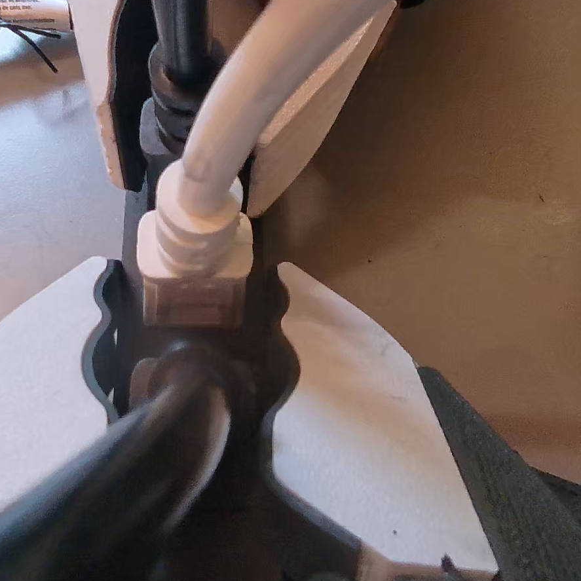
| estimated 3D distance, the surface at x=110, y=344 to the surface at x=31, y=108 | 12.2 cm |
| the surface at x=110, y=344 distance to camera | 9.9 cm |
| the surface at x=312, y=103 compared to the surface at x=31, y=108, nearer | The surface at x=312, y=103 |
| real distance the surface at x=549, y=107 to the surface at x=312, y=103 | 12.3 cm |
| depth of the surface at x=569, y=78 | 21.5 cm |
